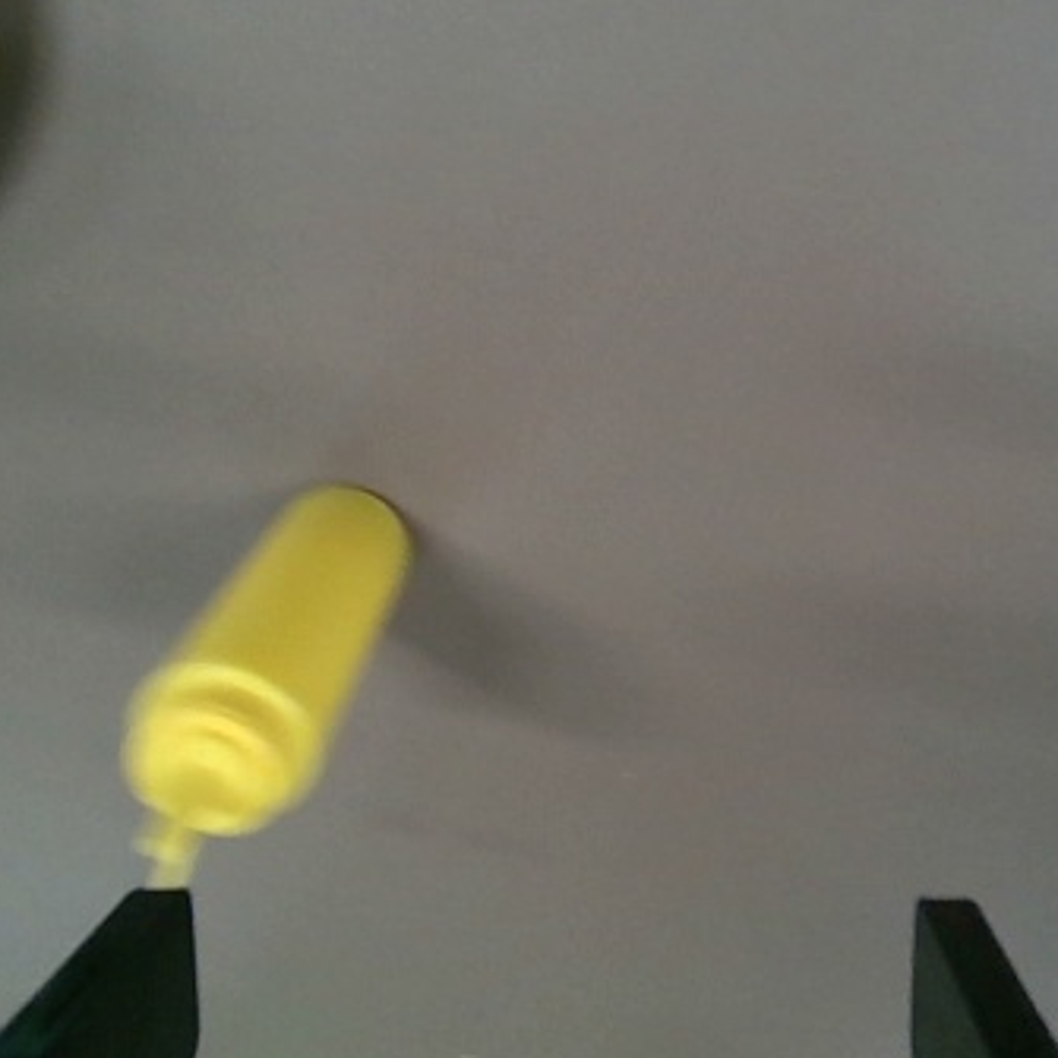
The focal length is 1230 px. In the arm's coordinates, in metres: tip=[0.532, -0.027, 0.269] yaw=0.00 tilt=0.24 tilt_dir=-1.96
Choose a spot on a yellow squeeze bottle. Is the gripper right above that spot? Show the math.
Yellow squeeze bottle: at (235, 718)
Where the gripper would land: (679, 389)
Error right in the image ≈ -0.106 m
Error up in the image ≈ -0.050 m
Image right, in the arm's axes = (cos(yaw), sin(yaw)) = (cos(0.00), sin(0.00)) = (1.000, 0.000)
Image up, in the arm's axes = (-sin(yaw), cos(yaw)) = (0.000, 1.000)
Move = error right × image right + error up × image up = -0.106 × (1.000, 0.000) + (-0.050) × (0.000, 1.000) = (-0.106, -0.050) m
Target = tip + move = (0.532, -0.027) + (-0.106, -0.050) = (0.426, -0.077) m
Length of the move = √((-0.106)² + (-0.050)²) = 0.117 m
Lined up (within 0.02 m)? 0.117 ≥ 0.02, so no
